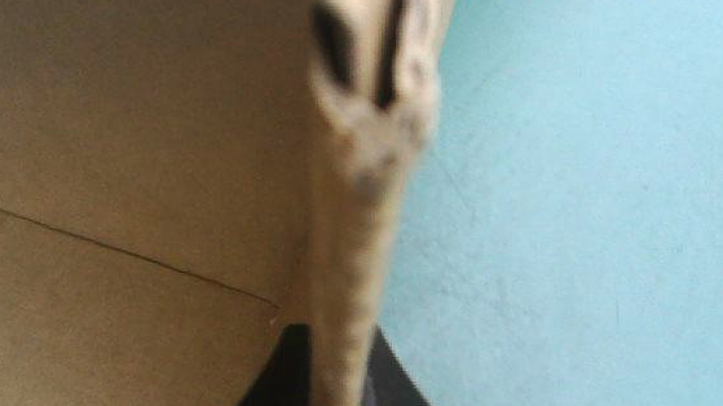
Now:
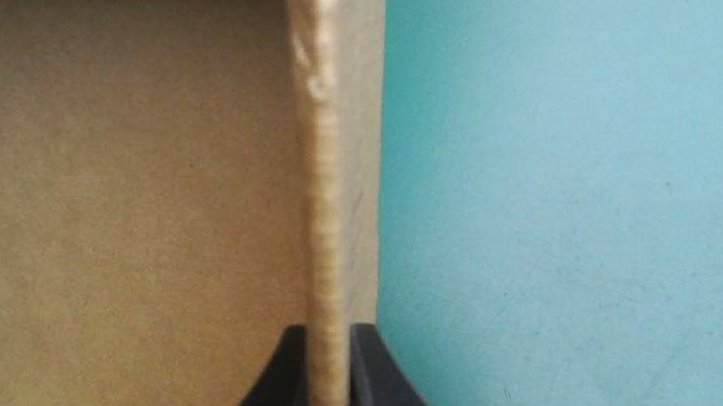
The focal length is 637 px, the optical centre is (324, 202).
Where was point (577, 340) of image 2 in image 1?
out of view
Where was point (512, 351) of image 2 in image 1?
[630, 249]
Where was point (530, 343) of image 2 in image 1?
[659, 246]
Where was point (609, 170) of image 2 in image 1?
out of view
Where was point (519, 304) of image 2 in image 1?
[652, 190]
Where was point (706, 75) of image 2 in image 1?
out of view
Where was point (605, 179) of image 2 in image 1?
out of view
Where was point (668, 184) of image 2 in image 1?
out of view
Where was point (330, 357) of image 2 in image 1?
moved
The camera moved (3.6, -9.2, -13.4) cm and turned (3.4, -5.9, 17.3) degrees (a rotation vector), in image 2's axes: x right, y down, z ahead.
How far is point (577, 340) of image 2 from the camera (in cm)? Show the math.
Same point in image 1: out of view, so can't triangulate
Estimated depth: about 36.1 cm
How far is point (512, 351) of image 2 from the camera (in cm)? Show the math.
Same point in image 1: (630, 249)
Lens distortion: small
With the camera's turn undone = (630, 249) rotated by (-3.4, 5.9, -17.3) degrees = (721, 181)
Disparity in x = 721 - 512 = 209 px
Pixels from centre = 721 - 324 = 397 px
Depth = (focal length * move right - pixels from centre * move ahead) / disparity = (637 * 3.6 - 397 * (-13.4)) / 209 = (2293.2 - (-5319.8)) / 209 = 7613 / 209 = 36.4 cm
